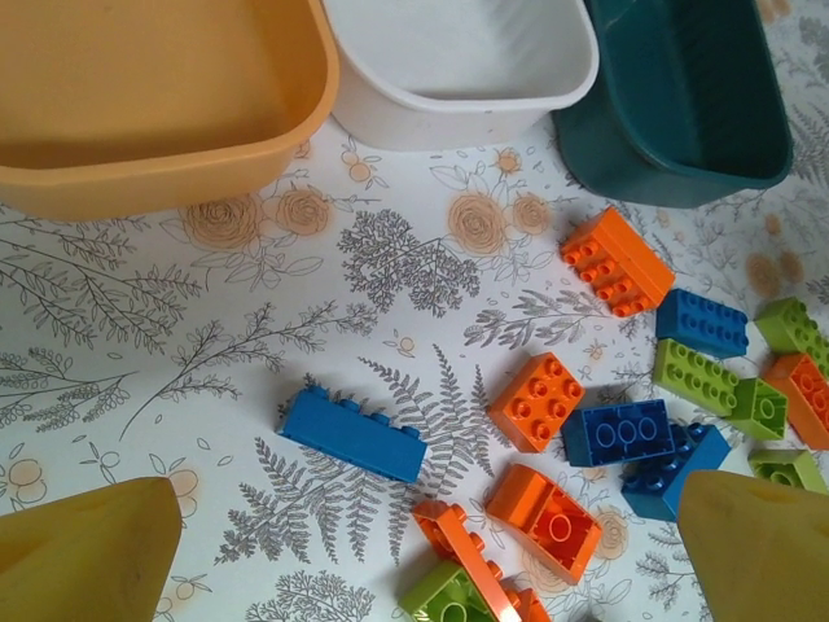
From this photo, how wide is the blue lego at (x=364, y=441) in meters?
0.021 m.
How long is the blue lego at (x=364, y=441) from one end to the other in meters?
0.063 m.
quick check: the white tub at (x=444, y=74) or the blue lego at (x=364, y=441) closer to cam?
The blue lego.
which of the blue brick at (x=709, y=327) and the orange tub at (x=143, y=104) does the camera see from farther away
The blue brick.
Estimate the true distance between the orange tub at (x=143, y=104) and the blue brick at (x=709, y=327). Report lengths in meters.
0.362 m.
